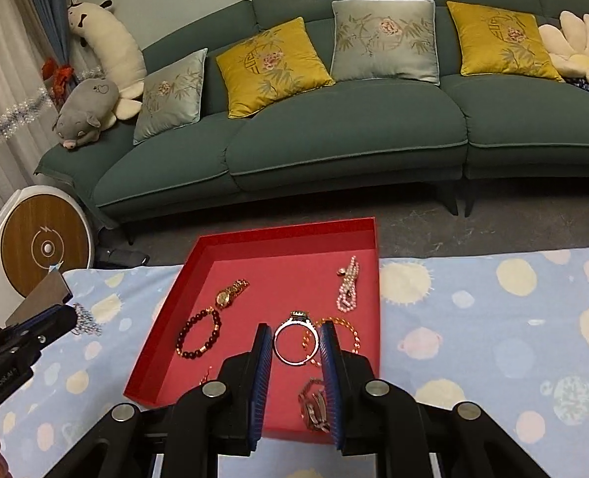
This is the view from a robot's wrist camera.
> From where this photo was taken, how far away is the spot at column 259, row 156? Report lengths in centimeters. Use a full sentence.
Relative to the camera, the spot at column 259, row 156 sits at a depth of 85.7 centimeters.
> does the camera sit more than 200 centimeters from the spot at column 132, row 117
no
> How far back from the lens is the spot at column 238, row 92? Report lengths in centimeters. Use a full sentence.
The camera sees the spot at column 238, row 92 at a depth of 108.6 centimeters.
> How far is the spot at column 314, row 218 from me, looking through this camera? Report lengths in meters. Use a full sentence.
Relative to the camera, the spot at column 314, row 218 sits at a depth of 1.109 meters.
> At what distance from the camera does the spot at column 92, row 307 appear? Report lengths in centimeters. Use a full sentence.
The distance from the camera to the spot at column 92, row 307 is 42.7 centimeters.
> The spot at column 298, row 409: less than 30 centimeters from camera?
yes
